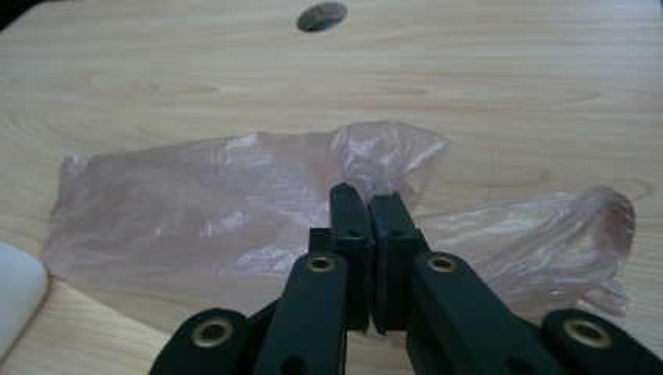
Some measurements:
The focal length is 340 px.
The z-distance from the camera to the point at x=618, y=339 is 5.2cm.
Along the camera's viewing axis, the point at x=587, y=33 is 22.8cm out.
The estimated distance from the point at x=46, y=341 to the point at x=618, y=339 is 26.4cm.
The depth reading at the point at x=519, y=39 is 24.0cm.
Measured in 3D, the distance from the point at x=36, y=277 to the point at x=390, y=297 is 23.8cm.
